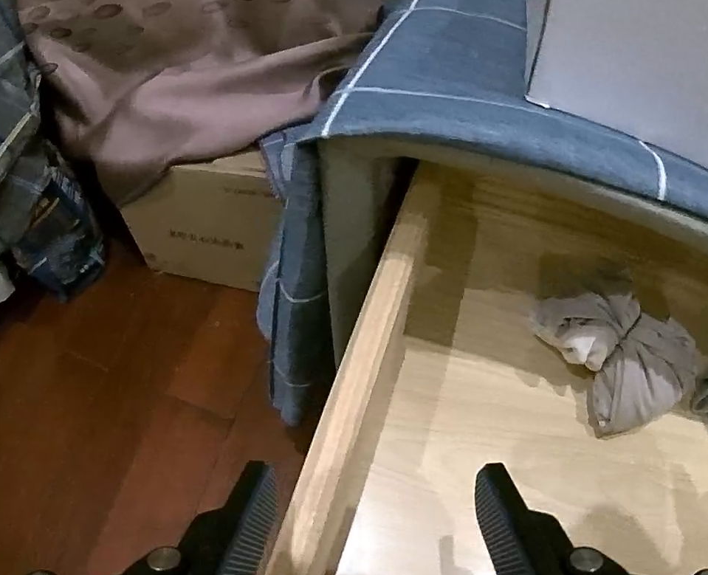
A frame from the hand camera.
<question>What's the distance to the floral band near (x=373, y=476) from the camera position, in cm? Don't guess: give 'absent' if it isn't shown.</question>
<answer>absent</answer>
<question>Looking at this photo, is the point at (x=678, y=355) farther from the camera than the wooden floor near (x=86, y=429)? Don't guess: give 'absent' if it isn't shown.</question>
<answer>no</answer>
<question>Say the depth of the cardboard box near (x=205, y=224). Use cm. Don't guess: give 'absent' if it isn't shown.</question>
<answer>about 57.6 centimetres</answer>
